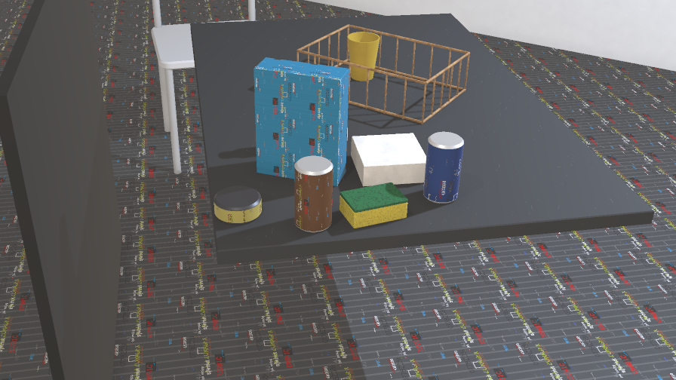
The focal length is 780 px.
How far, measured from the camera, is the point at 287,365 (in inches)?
84.00

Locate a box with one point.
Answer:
(299,115)

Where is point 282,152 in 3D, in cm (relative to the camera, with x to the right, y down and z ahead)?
(-10.7, -7.2, 151.3)

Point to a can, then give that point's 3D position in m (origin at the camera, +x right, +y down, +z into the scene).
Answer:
[443,167], at (0.192, -0.042, 1.426)

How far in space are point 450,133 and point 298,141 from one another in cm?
28.8

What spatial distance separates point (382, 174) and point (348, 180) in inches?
2.75

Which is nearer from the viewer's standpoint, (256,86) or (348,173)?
(256,86)

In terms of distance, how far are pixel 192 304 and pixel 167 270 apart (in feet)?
0.66

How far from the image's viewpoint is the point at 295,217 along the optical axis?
1381 millimetres

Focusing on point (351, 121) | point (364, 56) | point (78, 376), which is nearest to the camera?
point (78, 376)

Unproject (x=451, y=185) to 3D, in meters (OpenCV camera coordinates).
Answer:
(0.211, -0.008, 1.450)

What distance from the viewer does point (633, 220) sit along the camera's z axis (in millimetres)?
1469

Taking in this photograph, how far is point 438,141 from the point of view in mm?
1423

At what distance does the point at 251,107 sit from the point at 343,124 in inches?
15.98

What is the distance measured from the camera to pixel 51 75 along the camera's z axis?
1.50 metres

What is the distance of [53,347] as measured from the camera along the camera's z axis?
134.0cm

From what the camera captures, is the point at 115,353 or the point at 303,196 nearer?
the point at 303,196

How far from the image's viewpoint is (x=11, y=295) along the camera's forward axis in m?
2.36

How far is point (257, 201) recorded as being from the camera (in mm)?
1395
